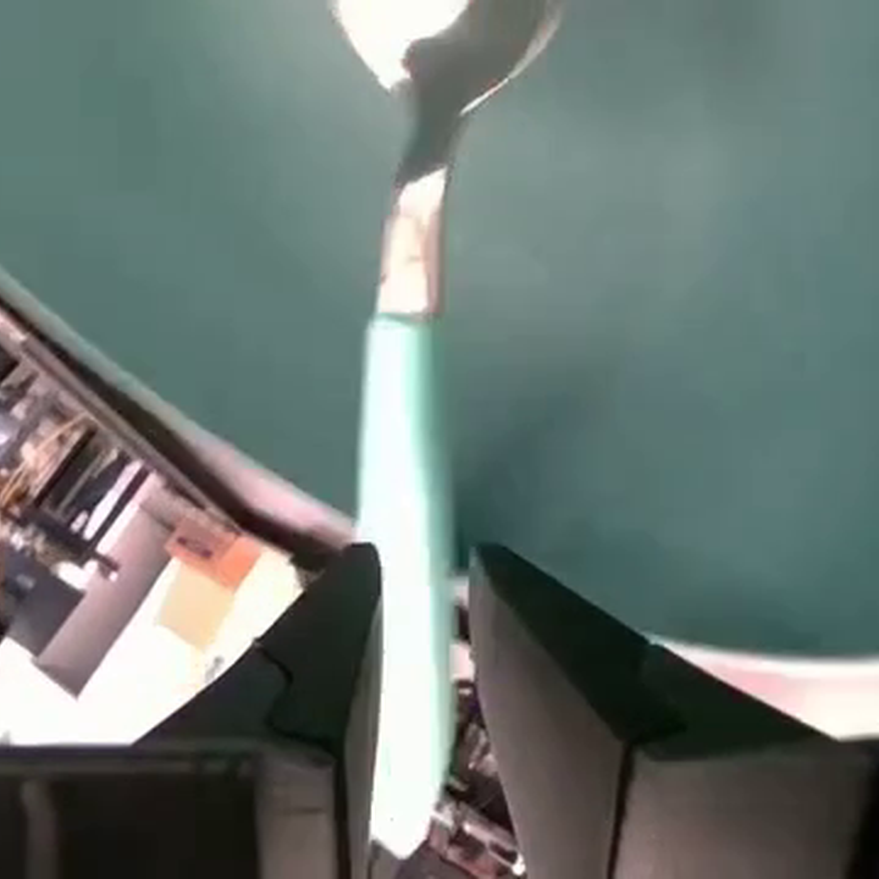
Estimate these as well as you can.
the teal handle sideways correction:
0.3 centimetres left
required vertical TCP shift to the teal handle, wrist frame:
1.3 centimetres up
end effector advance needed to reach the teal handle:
1.0 centimetres
